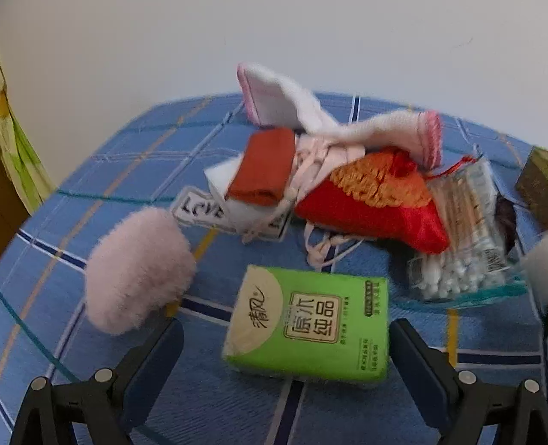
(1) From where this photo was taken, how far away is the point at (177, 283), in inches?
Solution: 5.0 in
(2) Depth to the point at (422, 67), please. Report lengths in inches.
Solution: 11.2 in
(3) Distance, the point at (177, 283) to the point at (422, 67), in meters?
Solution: 0.399 m
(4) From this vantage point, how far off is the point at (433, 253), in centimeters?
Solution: 11.6 cm
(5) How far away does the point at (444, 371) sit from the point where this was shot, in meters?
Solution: 0.061 m
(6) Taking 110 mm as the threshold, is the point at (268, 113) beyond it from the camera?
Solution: Yes
